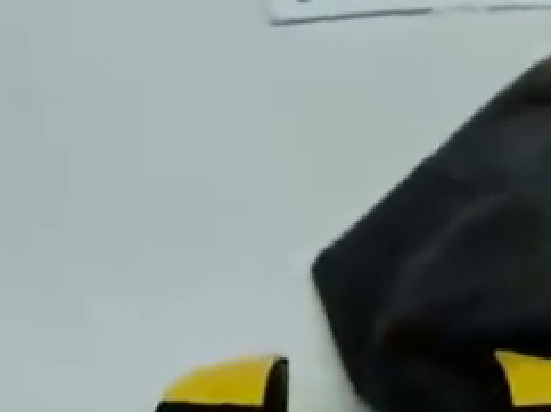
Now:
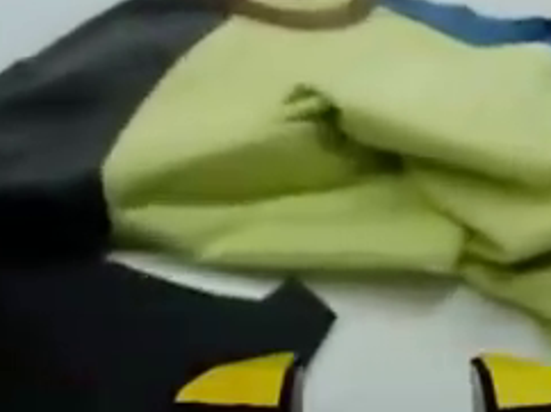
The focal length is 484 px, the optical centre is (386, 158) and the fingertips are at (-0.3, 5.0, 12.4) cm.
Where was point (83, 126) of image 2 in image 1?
[539, 240]
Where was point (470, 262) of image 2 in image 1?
out of view
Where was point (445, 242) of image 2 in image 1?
out of view
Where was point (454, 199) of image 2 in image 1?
out of view
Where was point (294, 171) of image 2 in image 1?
out of view
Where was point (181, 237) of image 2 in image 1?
out of view
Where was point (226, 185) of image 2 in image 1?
out of view
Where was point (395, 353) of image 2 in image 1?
out of view
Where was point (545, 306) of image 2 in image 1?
out of view
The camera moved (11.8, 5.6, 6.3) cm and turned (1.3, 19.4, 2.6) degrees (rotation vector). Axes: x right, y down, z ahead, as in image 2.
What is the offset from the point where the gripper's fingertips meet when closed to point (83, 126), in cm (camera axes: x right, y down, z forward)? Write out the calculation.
Match in image 1: (539, 240)
Lens distortion: too large to triangulate
Depth by eye: about 17.0 cm
Right of the camera: about -12.4 cm
Down from the camera: about -1.3 cm
From the fingertips = (right, down, depth) - fingertips = (-12.4, -1.3, 17.0) - (-0.3, 5.0, 12.4) = (-12.1, -6.3, 4.6) cm
Between the fingers? no
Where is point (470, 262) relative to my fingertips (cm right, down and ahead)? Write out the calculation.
Match in image 1: out of view, so can't triangulate
Depth by eye: about 18.9 cm
Right of the camera: about 3.4 cm
Down from the camera: about 4.2 cm
From the fingertips = (right, down, depth) - fingertips = (3.4, 4.2, 18.9) - (-0.3, 5.0, 12.4) = (3.7, -0.8, 6.5) cm
Between the fingers? no
